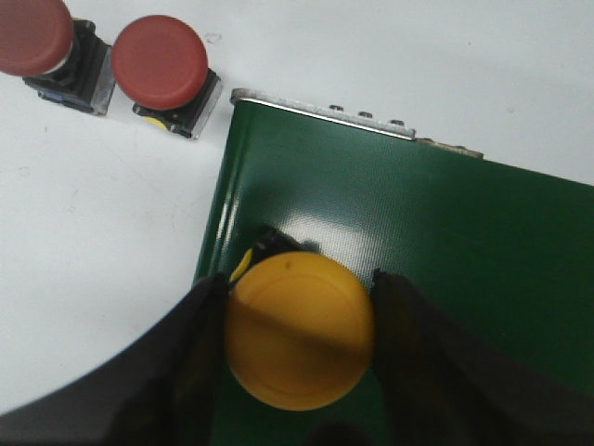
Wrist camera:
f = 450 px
What's the minimum gripper opening that fits around the yellow button near (300, 322) (centimeters)? Leave out the unit.
Answer:
3.8
How wide is the red button near (160, 60) where the fingers would close on it (centimeters)? Leave out the unit.
Answer:
3.8
Checking: how far is the yellow button near (300, 322) from my camera right now (centimeters)? Leave out the unit.
Answer:
11.7
